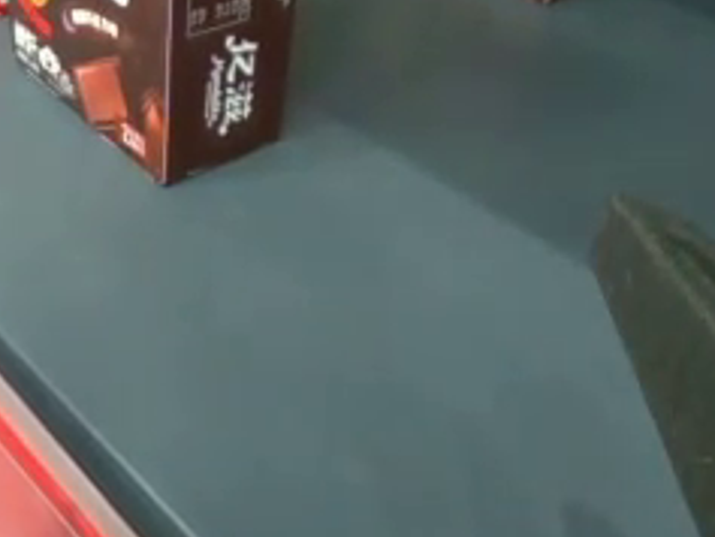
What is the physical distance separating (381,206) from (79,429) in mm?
108

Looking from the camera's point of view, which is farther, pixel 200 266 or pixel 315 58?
pixel 315 58

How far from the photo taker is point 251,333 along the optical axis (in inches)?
9.53

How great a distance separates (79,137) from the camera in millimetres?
288

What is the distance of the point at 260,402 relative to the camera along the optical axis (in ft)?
0.75

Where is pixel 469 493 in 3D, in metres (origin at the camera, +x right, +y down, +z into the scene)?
(0.022, 0.047, 0.218)

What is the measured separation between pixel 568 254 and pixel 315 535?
0.359 ft

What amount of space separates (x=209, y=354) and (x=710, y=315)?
14.8 cm

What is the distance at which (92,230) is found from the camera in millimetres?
260

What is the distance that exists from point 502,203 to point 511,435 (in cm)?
7.9

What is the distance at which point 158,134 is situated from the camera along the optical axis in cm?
26.5

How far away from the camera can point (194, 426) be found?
0.721 ft

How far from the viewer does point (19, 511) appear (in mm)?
218

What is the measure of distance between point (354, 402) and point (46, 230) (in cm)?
9.6

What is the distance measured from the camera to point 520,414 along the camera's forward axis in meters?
0.23

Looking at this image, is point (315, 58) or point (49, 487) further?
point (315, 58)

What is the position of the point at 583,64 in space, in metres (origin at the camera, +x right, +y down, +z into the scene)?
(0.072, -0.067, 0.344)

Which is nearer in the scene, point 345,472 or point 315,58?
point 345,472

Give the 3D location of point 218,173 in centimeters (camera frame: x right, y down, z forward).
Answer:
(-4.1, -2.8, 28.3)

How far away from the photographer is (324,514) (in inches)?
8.22
